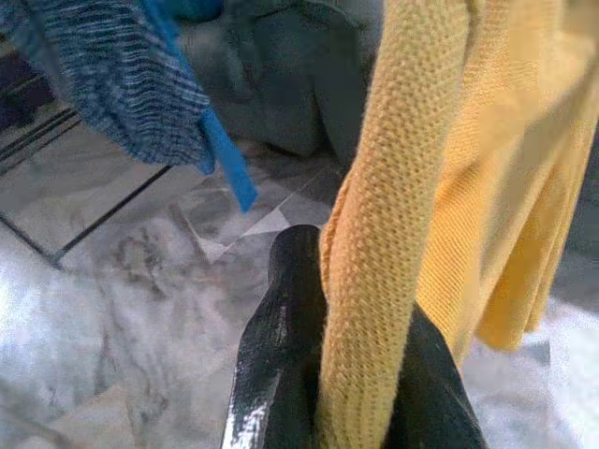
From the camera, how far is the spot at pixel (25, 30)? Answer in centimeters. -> Depth: 60.3 centimeters.
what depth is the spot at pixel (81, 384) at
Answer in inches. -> 34.3 inches, roughly.
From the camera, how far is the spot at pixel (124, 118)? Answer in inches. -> The spot at pixel (124, 118) sits about 26.5 inches away.
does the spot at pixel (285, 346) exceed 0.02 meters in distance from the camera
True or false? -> true
